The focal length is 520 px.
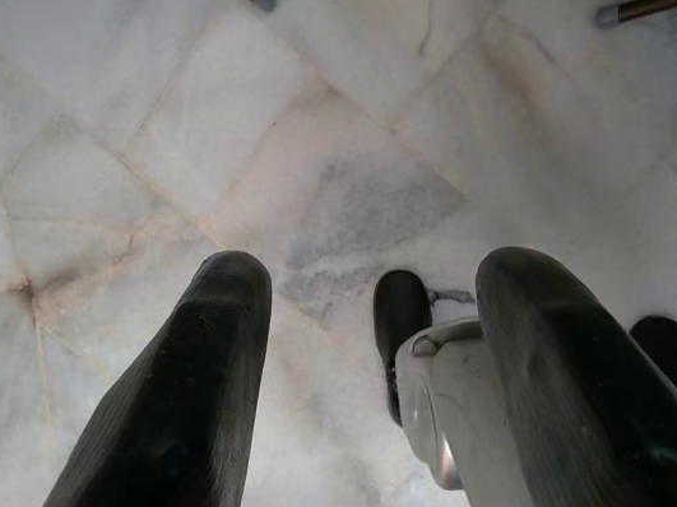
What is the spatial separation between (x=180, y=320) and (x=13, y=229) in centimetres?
74.3

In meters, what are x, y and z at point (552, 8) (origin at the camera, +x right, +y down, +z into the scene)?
(0.268, -0.308, 0.643)

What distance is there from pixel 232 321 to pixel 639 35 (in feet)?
2.43

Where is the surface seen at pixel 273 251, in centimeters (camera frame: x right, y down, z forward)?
(-8.4, -0.2, 66.2)

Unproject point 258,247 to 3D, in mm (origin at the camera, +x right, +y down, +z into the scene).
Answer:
(-103, -7, 662)

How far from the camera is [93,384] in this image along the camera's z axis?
0.68 metres

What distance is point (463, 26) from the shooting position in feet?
2.13

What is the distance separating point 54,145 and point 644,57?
0.77 metres

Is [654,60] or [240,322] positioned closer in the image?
[240,322]

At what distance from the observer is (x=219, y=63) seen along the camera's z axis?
667mm

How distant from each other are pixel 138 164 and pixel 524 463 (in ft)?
2.23

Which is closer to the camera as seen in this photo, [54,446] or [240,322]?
[240,322]

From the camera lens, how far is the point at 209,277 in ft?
0.29

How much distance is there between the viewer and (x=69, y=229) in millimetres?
682

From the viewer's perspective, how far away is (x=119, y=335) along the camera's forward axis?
0.68m

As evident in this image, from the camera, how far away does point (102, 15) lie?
0.68 metres

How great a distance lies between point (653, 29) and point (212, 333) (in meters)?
0.76

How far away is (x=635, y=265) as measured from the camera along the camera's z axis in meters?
0.64

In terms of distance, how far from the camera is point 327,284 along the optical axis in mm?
656

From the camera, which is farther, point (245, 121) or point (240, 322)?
point (245, 121)

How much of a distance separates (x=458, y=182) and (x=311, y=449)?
0.38 m
